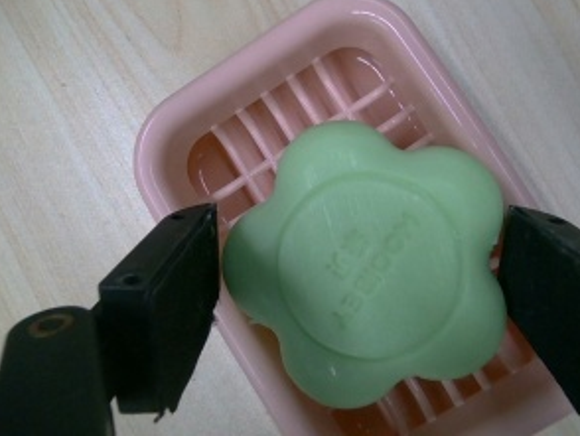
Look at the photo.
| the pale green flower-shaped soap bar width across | 53 millimeters |
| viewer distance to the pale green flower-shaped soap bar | 90 millimeters |
